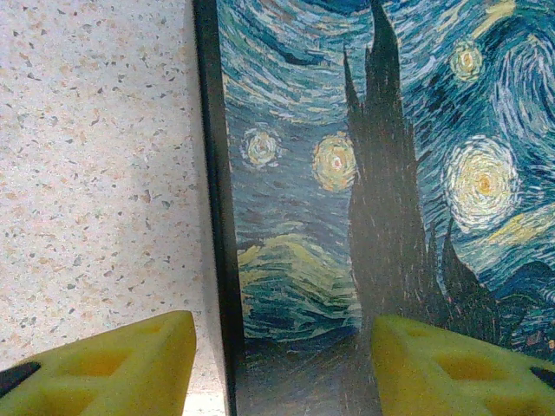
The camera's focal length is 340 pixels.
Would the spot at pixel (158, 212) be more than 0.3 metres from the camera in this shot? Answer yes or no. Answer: no
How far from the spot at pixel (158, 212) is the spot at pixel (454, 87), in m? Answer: ~0.131 metres
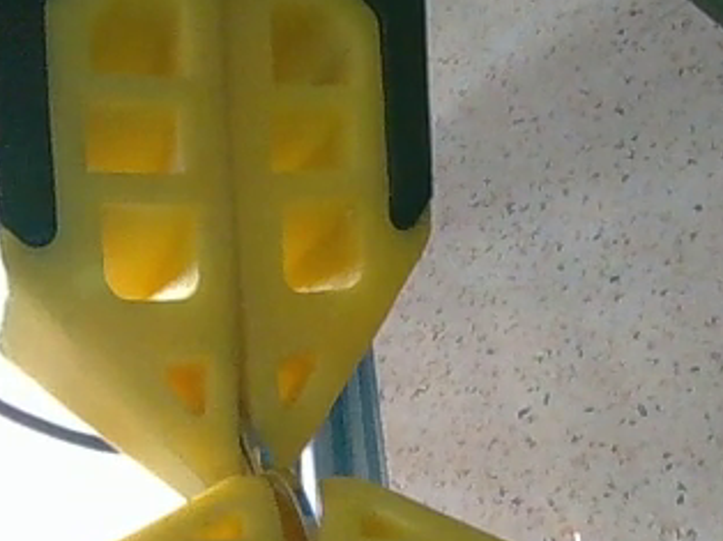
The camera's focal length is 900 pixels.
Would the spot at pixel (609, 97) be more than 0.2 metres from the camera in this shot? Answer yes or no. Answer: yes
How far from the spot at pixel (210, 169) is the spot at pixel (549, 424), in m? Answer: ~0.230 metres
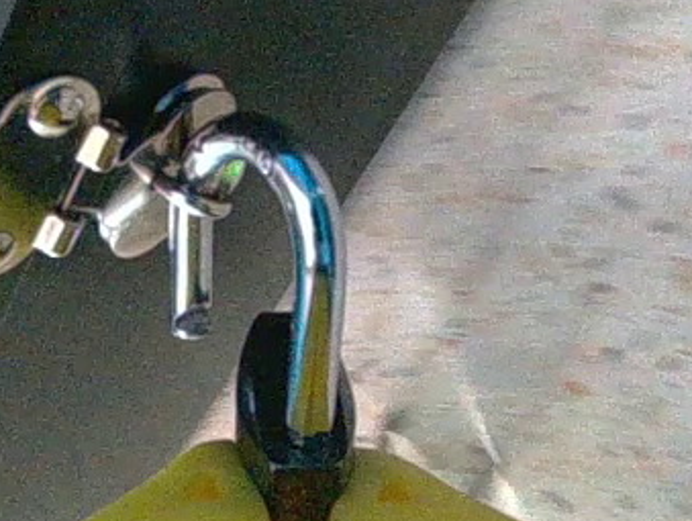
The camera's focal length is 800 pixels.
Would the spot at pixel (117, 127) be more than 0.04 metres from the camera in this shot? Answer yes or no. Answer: yes
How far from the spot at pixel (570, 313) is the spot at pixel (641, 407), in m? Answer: ~0.018 metres
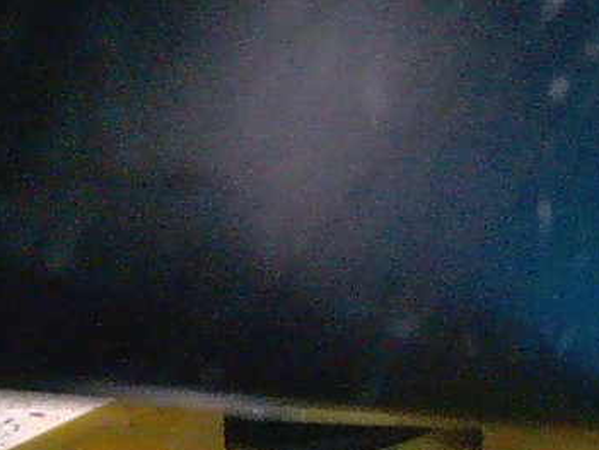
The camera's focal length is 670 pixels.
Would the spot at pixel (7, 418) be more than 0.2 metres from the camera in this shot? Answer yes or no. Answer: no
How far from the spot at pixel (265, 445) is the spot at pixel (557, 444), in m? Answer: ~0.032 metres
